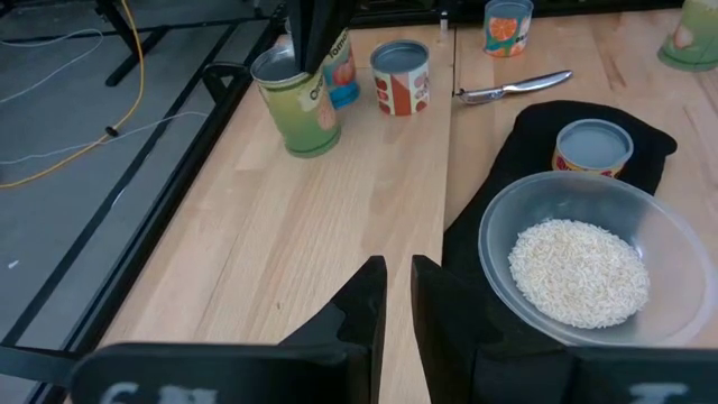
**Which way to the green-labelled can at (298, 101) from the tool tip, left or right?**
It's left for the green-labelled can at (298, 101).

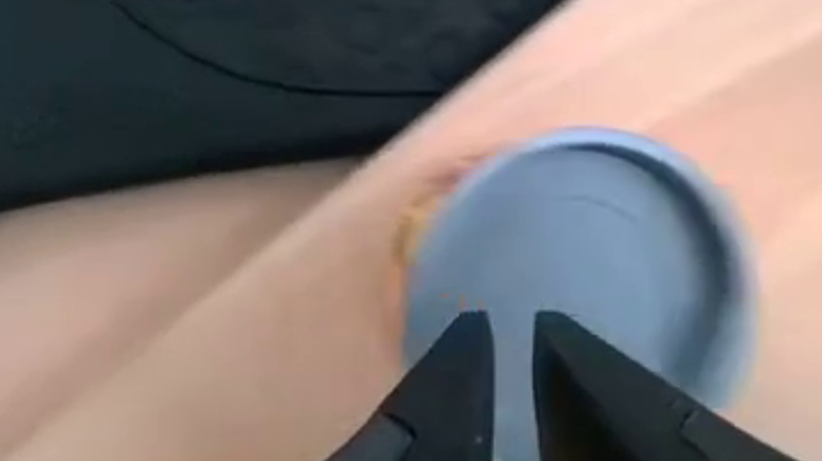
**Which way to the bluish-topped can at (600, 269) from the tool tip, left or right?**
It's right for the bluish-topped can at (600, 269).

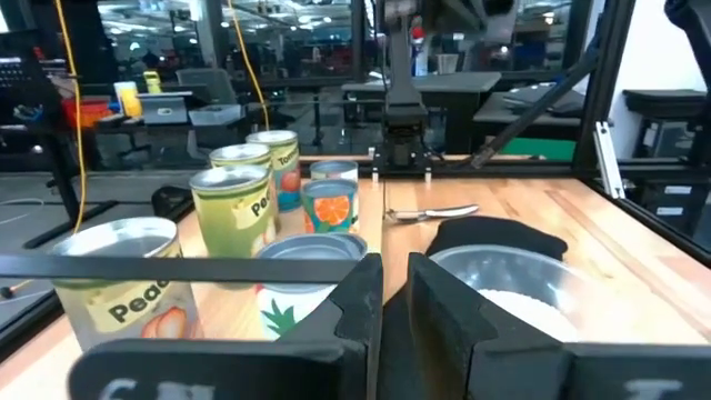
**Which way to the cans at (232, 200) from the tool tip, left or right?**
It's left for the cans at (232, 200).

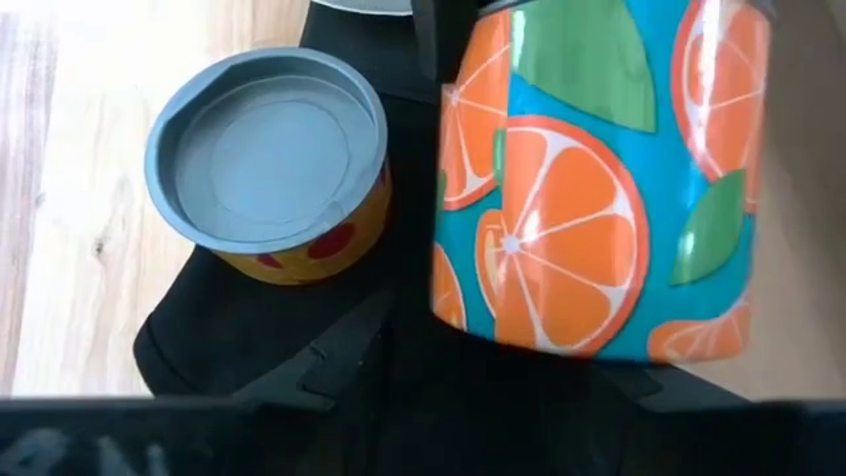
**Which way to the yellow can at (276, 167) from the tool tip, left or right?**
It's left for the yellow can at (276, 167).

